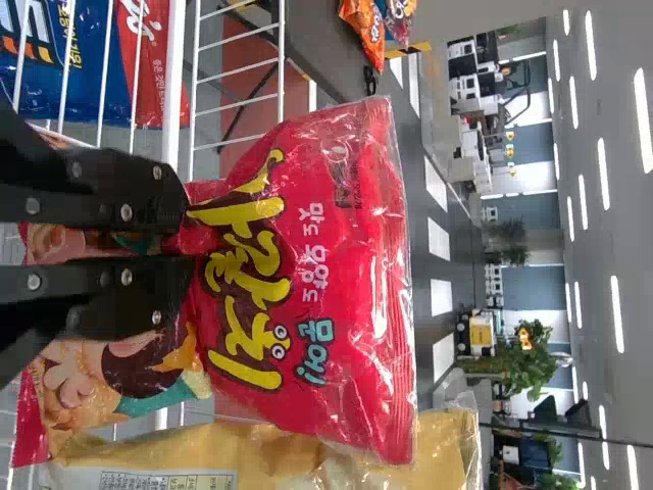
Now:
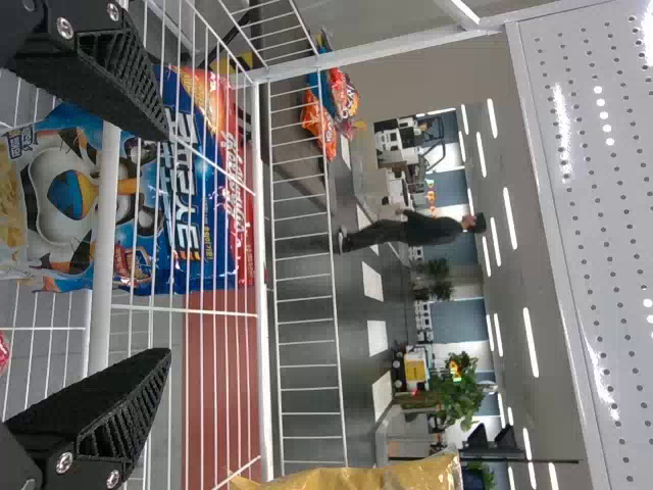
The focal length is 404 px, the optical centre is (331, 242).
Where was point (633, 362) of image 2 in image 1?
out of view
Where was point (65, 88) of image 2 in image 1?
moved
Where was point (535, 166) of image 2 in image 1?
out of view
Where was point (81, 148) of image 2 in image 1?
out of view
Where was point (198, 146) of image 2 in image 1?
out of view
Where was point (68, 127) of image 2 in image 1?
out of view
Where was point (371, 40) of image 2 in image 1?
out of view
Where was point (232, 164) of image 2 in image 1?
out of view
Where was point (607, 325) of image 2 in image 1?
out of view
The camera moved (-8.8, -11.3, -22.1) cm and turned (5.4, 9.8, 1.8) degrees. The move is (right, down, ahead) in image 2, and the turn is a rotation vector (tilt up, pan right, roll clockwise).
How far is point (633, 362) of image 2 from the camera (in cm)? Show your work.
In image 1: out of view, so can't triangulate
Estimated depth ≈ 34.7 cm
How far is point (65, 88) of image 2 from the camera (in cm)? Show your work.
In image 1: it moved, so can't triangulate
Estimated depth ≈ 12.2 cm
